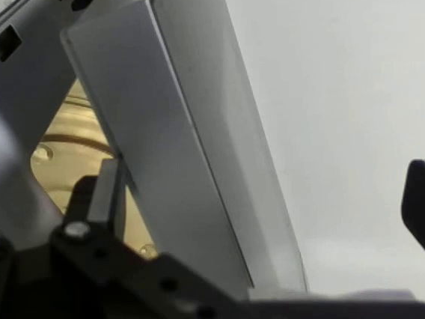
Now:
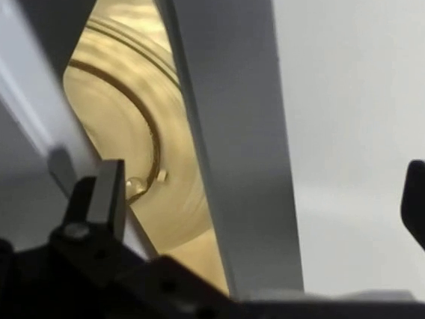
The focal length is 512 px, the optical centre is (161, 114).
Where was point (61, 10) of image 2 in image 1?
[34, 96]
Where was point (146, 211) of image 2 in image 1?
hidden
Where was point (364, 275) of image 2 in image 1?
out of view
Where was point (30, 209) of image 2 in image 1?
hidden
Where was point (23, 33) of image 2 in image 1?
out of view
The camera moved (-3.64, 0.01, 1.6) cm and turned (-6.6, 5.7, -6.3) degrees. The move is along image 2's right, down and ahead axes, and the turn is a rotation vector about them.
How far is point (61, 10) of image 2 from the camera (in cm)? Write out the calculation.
Match in image 1: (34, 96)
Lens distortion: small
Corrected for the turn = (34, 96) rotated by (6.6, -5.7, 6.3) degrees = (-17, 18)
Shift in x = -17 − 61 = -78 px
Pixels from centre = -17 − 161 = -178 px
Depth = (focal length × move right − pixels from centre × move ahead) / shift = (512 × (-3.64) − (-178) × 1.6) / (-78) = (-1863.68 − (-284.8)) / (-78) = -1578.88 / (-78) = 20.2 cm
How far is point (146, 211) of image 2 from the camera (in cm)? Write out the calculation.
Match in image 1: hidden, so can't triangulate
Depth by eye ≈ 46.1 cm
